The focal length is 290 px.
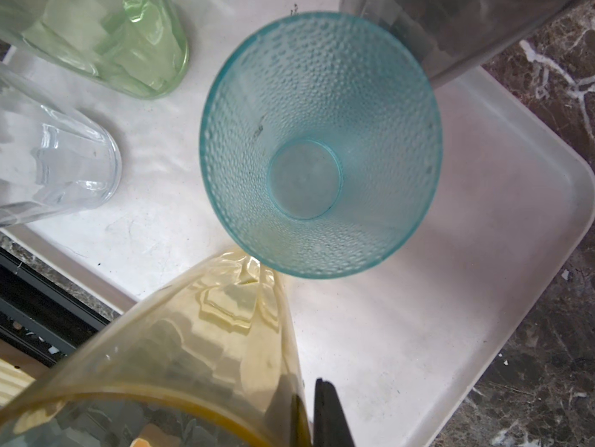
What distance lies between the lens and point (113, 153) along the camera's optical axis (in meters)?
0.20

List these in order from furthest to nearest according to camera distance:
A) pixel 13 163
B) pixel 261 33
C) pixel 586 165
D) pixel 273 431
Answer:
pixel 586 165
pixel 13 163
pixel 261 33
pixel 273 431

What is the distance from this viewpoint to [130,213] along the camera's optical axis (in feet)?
0.67

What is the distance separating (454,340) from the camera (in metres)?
0.22

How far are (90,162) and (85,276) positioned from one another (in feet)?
0.27

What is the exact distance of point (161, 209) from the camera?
0.20 m

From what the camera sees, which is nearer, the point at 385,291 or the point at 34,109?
the point at 34,109

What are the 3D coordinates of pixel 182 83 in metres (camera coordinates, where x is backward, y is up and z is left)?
(-0.202, 0.090, 0.079)

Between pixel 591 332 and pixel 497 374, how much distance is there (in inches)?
3.24

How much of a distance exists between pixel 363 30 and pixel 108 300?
0.709 ft

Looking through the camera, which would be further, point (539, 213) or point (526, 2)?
point (539, 213)

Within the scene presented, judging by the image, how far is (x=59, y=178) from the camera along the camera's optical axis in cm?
14.8

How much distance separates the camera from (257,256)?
0.10 meters

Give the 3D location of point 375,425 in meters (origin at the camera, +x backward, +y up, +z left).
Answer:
(-0.221, -0.149, -0.061)

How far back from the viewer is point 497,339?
21.1 centimetres

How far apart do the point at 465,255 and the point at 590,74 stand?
0.15 m

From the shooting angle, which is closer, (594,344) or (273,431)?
(273,431)

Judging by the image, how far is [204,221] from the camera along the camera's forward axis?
207 mm

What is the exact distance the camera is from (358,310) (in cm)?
21.5

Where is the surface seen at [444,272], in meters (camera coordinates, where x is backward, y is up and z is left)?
(-0.215, -0.035, -0.111)

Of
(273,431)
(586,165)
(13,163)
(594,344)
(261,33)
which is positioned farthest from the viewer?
(594,344)

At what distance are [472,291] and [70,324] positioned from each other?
1.002 feet

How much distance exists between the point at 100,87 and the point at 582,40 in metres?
0.34
